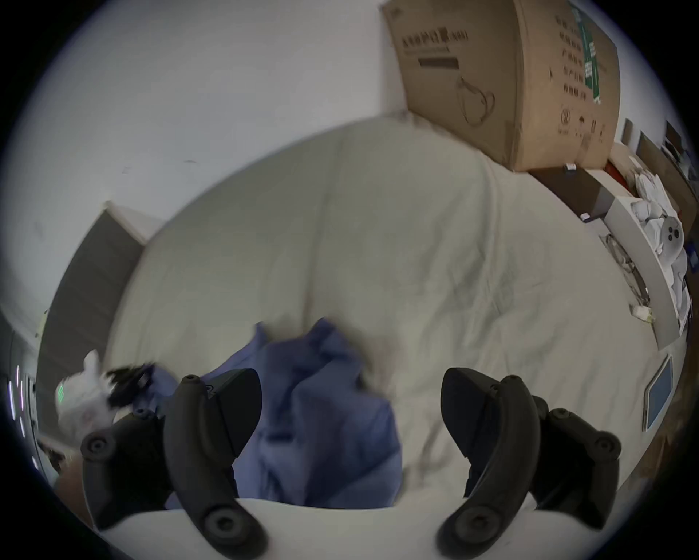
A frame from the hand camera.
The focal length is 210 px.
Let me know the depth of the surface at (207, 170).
68.2 centimeters
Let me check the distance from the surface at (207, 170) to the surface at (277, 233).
71.6 centimeters
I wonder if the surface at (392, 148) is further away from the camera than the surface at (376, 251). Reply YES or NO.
YES
